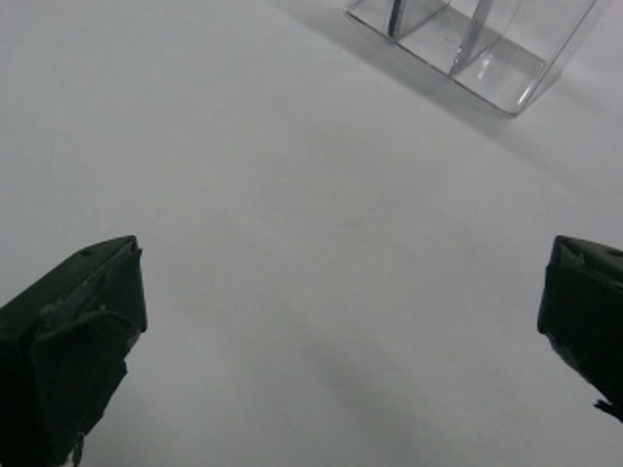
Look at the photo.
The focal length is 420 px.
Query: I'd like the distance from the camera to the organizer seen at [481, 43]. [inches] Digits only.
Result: 9.1
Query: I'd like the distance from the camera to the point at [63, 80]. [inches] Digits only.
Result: 9.0
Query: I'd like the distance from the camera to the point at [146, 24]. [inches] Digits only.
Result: 10.0
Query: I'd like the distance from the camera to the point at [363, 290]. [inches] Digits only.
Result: 7.0
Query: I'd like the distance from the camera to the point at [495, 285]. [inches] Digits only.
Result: 7.2
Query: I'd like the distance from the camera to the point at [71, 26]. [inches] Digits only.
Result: 9.9
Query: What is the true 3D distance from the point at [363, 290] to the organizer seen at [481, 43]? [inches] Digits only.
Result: 6.1
